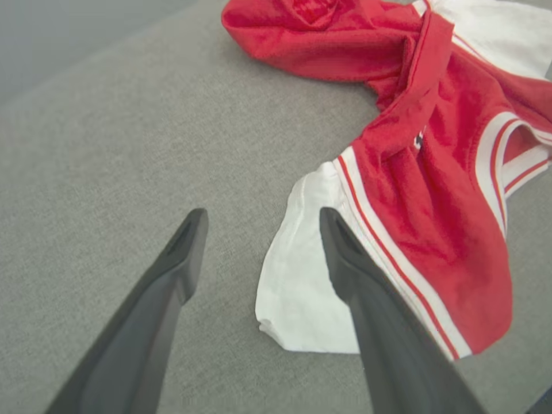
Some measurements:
> how far away is the point at column 440, row 257 from the camera in this shot
about 20.8 cm
> How much distance separates the camera from the point at column 440, row 164?
about 22.1 cm
> Guess how far the point at column 212, row 20 is from the lens.
about 29.3 cm
> Where along the depth axis is the point at column 526, row 137, counting from the camera?
about 24.7 cm
